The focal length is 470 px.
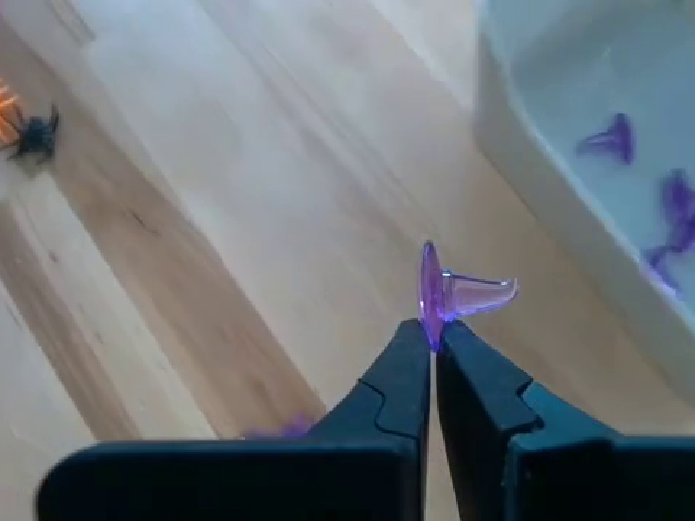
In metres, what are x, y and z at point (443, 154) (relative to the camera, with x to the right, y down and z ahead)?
(0.046, -0.050, 0.220)

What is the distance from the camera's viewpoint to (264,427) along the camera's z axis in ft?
0.675

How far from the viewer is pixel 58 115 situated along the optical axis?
247 millimetres

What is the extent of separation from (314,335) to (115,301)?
0.307 ft

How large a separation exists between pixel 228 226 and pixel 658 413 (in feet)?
0.679

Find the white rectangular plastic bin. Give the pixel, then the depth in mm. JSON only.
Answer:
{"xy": [674, 188], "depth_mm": 201}

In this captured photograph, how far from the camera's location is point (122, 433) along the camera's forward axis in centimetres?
21.2

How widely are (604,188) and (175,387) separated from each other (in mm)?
212

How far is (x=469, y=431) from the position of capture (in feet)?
0.243

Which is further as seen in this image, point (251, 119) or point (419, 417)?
point (251, 119)

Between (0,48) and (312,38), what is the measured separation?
0.527ft

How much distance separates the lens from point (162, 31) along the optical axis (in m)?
0.250

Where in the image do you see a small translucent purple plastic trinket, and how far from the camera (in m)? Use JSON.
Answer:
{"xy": [449, 295], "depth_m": 0.110}

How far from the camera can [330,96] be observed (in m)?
0.232

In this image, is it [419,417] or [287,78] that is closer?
[419,417]

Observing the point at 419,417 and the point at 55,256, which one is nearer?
the point at 419,417

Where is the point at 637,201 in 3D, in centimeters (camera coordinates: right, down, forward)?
(13.2, -2.7, 20.2)

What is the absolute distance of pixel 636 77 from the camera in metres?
0.212

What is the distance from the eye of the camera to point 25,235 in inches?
9.29
